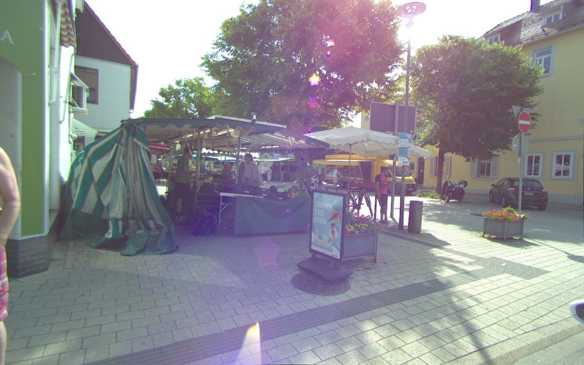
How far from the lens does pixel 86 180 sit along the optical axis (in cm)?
532

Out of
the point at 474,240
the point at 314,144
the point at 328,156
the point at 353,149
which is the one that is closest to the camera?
the point at 314,144

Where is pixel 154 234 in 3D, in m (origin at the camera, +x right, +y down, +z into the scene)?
(-2.36, 0.81, 5.05)

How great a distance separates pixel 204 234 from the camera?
20.3 ft

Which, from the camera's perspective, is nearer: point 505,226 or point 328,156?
point 505,226

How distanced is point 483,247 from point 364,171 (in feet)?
53.0

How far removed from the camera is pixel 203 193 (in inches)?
298

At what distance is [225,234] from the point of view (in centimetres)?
628

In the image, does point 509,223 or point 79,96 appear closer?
point 509,223

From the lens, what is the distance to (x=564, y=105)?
18621 millimetres

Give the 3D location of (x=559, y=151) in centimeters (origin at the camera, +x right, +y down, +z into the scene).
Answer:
(1669, -200, 1887)

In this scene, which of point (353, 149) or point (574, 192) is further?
point (574, 192)

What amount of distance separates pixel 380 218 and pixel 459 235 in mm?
2395

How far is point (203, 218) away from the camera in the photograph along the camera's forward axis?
20.0 feet

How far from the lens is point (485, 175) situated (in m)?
23.0

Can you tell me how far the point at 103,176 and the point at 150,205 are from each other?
1108 mm

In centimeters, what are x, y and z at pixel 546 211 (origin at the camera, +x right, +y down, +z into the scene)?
(1140, 115, 1353)

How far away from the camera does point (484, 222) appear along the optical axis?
7.78m

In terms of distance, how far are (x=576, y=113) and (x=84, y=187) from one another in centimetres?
2478

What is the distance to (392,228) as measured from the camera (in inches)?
319

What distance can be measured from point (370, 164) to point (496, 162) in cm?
927

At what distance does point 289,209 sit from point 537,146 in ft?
69.4

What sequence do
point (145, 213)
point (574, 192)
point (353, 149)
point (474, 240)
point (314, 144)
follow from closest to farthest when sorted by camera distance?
1. point (145, 213)
2. point (314, 144)
3. point (474, 240)
4. point (353, 149)
5. point (574, 192)
